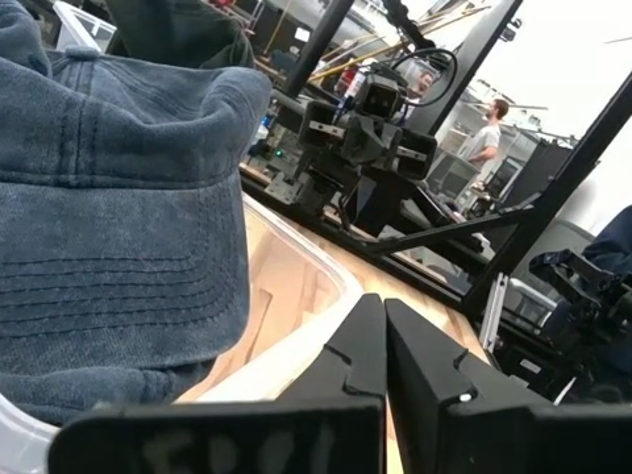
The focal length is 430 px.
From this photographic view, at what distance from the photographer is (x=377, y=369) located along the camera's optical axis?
6.8 centimetres

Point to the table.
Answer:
(429, 304)

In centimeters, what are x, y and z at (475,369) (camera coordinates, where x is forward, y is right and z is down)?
(6.6, 2.6, 2.1)

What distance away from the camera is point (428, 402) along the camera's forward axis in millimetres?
66

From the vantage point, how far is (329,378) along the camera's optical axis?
6.5cm

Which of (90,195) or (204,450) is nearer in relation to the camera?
(204,450)

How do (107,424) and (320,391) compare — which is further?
(320,391)

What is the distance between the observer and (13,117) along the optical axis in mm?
190

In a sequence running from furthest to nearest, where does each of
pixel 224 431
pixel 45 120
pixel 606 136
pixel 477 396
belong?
pixel 606 136 > pixel 45 120 > pixel 477 396 > pixel 224 431

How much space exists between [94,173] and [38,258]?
44mm

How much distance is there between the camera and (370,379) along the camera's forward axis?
0.064 metres

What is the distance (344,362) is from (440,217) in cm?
78.1

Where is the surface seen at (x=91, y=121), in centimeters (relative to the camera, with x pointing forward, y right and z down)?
(19.8, -10.0, -5.2)

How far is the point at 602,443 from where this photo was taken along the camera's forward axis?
35 mm

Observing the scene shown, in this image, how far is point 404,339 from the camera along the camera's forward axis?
8.0 centimetres

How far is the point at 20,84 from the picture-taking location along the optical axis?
0.190 meters

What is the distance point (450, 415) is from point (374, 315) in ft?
0.118

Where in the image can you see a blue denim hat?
[69, 184]
